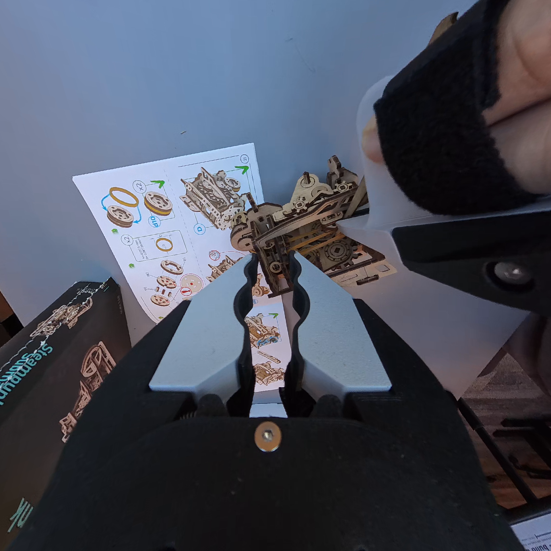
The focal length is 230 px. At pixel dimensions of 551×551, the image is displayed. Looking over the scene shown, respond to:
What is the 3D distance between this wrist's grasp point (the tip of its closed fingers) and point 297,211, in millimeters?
32

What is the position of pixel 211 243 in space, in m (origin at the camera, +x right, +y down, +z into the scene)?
(-0.058, -0.029, 0.209)

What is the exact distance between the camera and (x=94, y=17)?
0.440 feet

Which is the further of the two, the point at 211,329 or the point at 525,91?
the point at 211,329

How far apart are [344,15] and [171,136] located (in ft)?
0.435

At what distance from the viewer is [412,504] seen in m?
0.041

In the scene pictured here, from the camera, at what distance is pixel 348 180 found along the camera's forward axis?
0.155m

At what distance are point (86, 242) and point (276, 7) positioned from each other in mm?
221

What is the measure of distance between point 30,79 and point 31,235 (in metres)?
0.116

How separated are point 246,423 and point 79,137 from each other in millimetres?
217

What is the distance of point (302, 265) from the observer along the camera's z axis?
4.63 inches

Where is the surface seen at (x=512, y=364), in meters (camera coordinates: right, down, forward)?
(1.504, 0.561, 1.466)

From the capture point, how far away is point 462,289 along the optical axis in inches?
2.40

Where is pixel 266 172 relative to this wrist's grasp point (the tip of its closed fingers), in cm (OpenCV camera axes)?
(-0.6, -6.7, 3.0)

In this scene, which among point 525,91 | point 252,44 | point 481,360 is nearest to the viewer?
point 525,91

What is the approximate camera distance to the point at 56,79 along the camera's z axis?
14.7cm

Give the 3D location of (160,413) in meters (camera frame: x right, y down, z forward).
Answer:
(-0.029, 0.035, 0.058)

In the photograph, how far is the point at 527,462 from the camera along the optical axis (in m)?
1.966

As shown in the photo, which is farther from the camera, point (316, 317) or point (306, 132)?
point (306, 132)

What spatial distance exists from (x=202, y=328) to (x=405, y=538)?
6.9 cm

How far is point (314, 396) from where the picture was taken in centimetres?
7.4

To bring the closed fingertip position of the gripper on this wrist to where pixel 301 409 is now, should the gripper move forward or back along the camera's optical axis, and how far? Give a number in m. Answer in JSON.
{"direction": "forward", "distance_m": 0.183}

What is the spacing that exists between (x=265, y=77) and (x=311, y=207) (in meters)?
0.091

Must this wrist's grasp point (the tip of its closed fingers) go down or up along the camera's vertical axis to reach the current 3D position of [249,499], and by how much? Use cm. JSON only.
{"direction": "down", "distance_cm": 5.5}

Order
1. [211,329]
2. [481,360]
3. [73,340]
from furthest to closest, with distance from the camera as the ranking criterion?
[481,360], [73,340], [211,329]

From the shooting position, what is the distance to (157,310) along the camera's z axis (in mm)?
241

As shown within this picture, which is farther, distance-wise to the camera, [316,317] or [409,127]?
[316,317]
